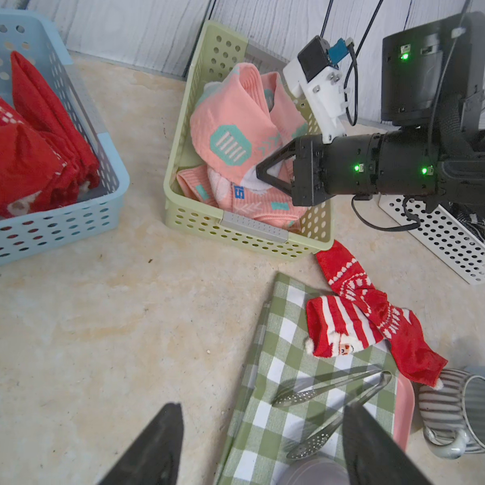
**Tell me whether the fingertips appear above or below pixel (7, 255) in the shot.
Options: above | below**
below

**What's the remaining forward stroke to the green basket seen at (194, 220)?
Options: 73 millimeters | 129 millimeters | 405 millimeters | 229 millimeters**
229 millimeters

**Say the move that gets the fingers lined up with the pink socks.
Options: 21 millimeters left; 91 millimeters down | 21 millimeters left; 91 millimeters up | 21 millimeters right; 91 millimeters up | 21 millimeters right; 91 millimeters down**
21 millimeters left; 91 millimeters up

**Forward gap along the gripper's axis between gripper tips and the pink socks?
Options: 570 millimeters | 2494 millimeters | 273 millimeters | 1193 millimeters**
273 millimeters

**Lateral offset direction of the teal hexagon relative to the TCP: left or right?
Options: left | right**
left

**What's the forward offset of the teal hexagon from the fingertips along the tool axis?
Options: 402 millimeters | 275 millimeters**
275 millimeters

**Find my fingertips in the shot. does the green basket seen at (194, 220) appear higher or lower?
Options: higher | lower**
higher

